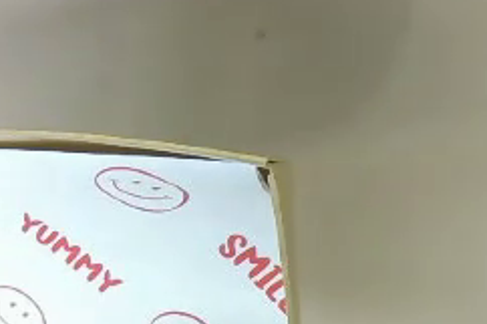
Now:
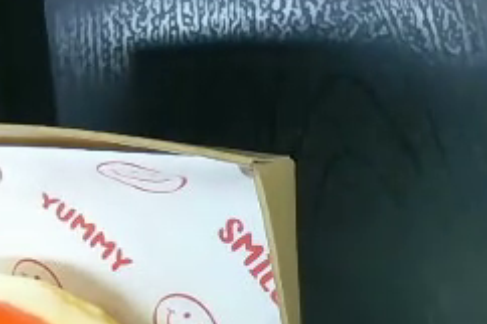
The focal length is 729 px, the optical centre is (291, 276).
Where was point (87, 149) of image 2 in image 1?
moved
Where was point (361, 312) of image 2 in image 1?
out of view
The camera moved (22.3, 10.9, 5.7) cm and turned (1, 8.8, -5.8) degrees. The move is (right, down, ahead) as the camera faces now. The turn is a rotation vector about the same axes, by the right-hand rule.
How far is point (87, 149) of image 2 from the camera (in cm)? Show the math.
Same point in image 1: it moved, so can't triangulate
Depth ≈ 13.5 cm
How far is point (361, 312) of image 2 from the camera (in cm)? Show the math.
Same point in image 1: out of view, so can't triangulate
Depth ≈ 30.4 cm
